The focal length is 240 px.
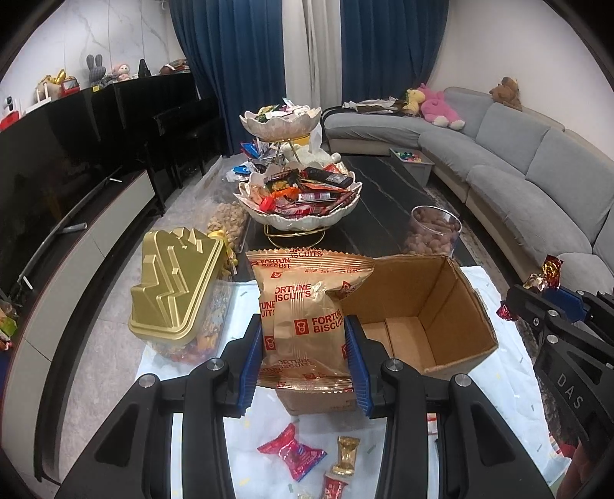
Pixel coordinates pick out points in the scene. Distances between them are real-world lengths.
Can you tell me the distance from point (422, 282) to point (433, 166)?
154.1 cm

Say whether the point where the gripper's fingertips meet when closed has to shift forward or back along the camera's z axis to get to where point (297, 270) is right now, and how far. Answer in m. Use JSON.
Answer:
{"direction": "back", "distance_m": 0.018}

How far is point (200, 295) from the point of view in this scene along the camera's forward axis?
0.313 metres

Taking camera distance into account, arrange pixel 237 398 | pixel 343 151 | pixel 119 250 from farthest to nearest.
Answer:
pixel 343 151 > pixel 119 250 > pixel 237 398

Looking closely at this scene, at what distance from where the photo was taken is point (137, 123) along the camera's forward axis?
1.072 meters

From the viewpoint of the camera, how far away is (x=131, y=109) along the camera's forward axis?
3.599 ft

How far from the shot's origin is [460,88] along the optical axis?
1629 millimetres

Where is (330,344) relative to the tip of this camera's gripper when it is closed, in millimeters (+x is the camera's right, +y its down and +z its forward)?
(12, 1, -34)

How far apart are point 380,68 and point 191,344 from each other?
278.5cm

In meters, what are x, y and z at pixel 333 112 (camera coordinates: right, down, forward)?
(0.266, -1.344, 1.821)

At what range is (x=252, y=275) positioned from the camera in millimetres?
477

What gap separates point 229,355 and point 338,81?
2.704 metres

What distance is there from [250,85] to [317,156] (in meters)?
1.938

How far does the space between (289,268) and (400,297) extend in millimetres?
264

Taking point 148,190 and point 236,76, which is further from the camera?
point 236,76

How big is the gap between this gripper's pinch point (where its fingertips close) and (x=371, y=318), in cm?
25.9

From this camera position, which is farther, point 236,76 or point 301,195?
point 236,76

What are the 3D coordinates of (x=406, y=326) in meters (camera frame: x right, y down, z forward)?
(0.167, 0.107, 0.351)

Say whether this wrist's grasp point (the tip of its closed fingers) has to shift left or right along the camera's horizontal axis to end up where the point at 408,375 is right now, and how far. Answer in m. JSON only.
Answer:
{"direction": "right", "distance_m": 0.035}

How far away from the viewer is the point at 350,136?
5.310ft

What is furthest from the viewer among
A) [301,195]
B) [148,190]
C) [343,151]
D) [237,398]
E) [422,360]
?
[343,151]

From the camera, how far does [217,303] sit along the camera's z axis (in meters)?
0.360

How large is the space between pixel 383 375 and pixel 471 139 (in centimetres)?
225.8

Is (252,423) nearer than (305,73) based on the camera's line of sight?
Yes

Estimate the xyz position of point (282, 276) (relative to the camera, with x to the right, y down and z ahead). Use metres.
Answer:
(-0.010, 0.007, 0.111)

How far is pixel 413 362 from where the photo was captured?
307mm

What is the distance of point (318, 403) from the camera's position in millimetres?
212
